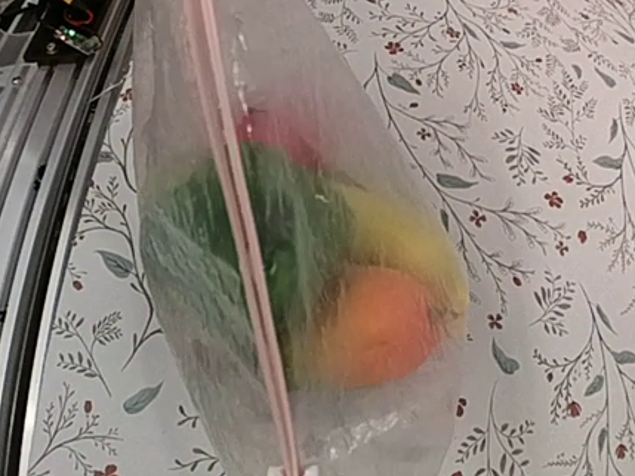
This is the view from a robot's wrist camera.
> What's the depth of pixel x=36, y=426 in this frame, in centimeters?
28.0 centimeters.
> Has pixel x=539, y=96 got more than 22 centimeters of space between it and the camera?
Yes.
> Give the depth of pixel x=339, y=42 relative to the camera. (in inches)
18.2 inches.
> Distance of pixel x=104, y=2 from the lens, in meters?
0.457 meters.
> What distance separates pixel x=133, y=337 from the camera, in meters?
0.315 meters.
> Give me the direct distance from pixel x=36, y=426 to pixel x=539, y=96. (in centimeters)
51.2 centimeters.
